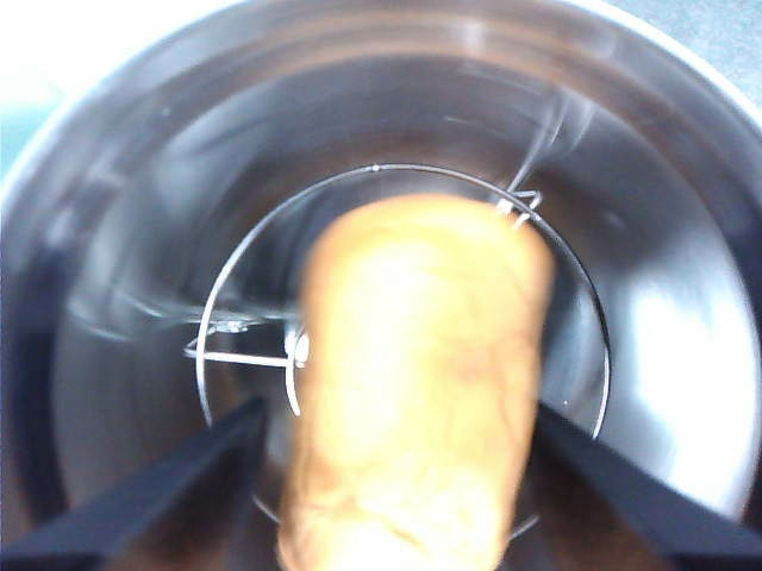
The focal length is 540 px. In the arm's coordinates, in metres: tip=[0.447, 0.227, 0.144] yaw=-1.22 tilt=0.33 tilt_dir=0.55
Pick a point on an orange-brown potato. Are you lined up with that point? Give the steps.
Orange-brown potato: pixel (417, 381)
Spot straight below the gripper: (395, 412)
Offset right in the image ≈ 0.005 m
Offset up in the image ≈ 0.014 m
Image right, in the arm's axes = (cos(yaw), sin(yaw)) = (cos(-1.22), sin(-1.22)) = (0.344, -0.939)
Image up, in the arm's axes = (-sin(yaw), cos(yaw)) = (0.939, 0.344)
Move = offset right * image right + offset up * image up = 0.005 * (0.344, -0.939) + 0.014 * (0.939, 0.344) = (0.015, 0.000) m
Goal = tip + move = (0.447, 0.227) + (0.015, 0.000) = (0.462, 0.227) m
Distance to move = sqrt(0.015^2 + 0.000^2) = 0.015 m
Lined up (within 0.02 m)? 0.015 < 0.02, so yes
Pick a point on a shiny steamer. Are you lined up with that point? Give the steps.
Shiny steamer: pixel (667, 238)
Spot straight below the gripper: (395, 412)
Offset right in the image ≈ 0.065 m
Offset up in the image ≈ 0.040 m
Image right, in the arm's axes = (cos(yaw), sin(yaw)) = (cos(-1.22), sin(-1.22)) = (0.344, -0.939)
Image up, in the arm's axes = (-sin(yaw), cos(yaw)) = (0.939, 0.344)
Move = offset right * image right + offset up * image up = 0.065 * (0.344, -0.939) + 0.040 * (0.939, 0.344) = (0.060, -0.047) m
Goal = tip + move = (0.447, 0.227) + (0.060, -0.047) = (0.507, 0.180) m
Distance to move = sqrt(0.060^2 + (-0.047)^2) = 0.076 m
Lined up (within 0.02 m)? 0.076 >= 0.02, so no
